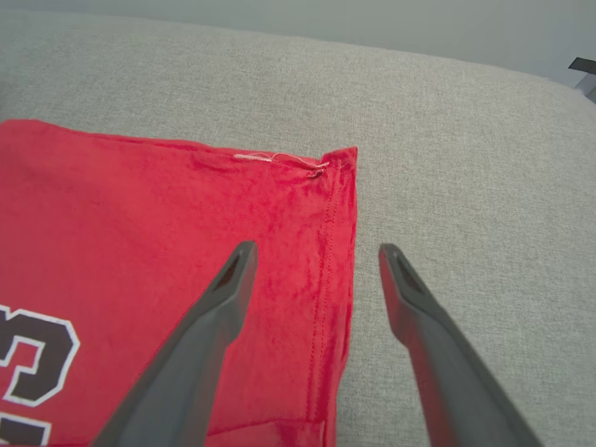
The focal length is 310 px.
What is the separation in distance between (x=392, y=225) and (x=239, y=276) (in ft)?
0.470

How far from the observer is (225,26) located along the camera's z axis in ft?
1.676

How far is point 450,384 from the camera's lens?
0.199ft

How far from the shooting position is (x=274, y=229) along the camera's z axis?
7.71 inches

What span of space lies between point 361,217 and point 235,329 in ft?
0.462

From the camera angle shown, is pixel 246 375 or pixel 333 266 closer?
pixel 246 375

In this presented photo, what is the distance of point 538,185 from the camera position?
0.233 meters

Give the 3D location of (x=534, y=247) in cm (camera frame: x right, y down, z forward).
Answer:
(16.7, 1.7, 20.6)

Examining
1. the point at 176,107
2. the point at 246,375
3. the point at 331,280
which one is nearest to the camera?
the point at 246,375

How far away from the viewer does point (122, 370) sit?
6.25 inches

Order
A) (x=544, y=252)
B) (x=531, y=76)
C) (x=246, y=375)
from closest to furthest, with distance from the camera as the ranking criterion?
(x=246, y=375), (x=544, y=252), (x=531, y=76)

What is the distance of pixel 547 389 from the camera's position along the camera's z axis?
165 mm

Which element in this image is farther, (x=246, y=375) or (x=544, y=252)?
(x=544, y=252)

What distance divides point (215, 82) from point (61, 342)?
0.219 m

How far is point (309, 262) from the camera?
7.39 inches

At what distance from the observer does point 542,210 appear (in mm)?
222

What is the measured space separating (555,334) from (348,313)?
0.430 feet

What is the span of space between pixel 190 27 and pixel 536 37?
497mm

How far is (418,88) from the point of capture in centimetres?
28.2

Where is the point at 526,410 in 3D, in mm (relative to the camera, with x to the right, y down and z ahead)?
(126, 103, 160)

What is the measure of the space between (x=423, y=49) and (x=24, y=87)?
52.6 cm

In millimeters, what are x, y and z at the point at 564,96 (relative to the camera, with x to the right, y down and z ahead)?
(286, -136, 308)

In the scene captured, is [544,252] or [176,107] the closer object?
[544,252]
